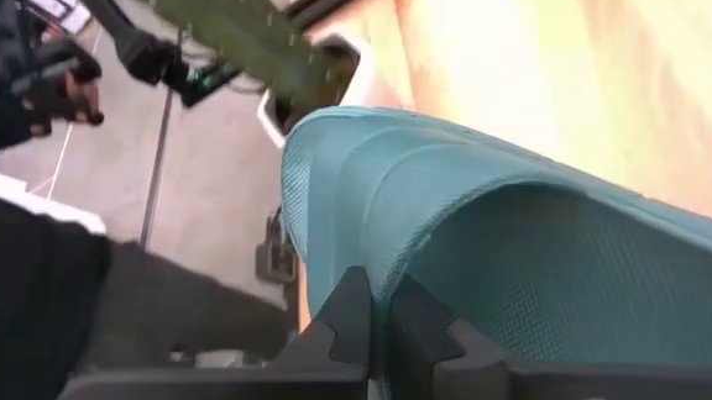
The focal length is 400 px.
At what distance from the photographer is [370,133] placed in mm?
153

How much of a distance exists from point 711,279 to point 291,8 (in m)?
0.770

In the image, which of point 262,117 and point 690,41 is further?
point 262,117

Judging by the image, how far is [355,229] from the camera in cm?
12.1

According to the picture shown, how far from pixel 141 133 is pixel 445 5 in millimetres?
2848

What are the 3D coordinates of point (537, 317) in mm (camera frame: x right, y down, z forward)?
(60, 40, 136)

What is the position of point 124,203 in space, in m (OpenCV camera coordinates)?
(-1.569, 0.021, 2.626)

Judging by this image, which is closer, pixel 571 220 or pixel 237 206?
pixel 571 220

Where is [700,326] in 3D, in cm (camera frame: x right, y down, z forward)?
(9.2, 3.4, 11.1)

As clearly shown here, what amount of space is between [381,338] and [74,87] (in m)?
0.600

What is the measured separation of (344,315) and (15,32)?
627 millimetres

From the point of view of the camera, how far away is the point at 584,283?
129mm

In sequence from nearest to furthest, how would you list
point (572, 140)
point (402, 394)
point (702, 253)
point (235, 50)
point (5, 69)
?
point (402, 394), point (702, 253), point (235, 50), point (572, 140), point (5, 69)

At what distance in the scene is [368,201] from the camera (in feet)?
0.386

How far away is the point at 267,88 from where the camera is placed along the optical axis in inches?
15.36

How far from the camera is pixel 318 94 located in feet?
1.349

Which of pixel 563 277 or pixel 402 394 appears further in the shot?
pixel 563 277

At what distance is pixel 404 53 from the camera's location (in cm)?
55.9

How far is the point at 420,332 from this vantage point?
0.229 feet

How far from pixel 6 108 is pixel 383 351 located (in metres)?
0.614

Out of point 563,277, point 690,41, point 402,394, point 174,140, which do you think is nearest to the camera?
point 402,394

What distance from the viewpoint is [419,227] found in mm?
88

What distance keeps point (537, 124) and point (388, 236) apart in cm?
37.7
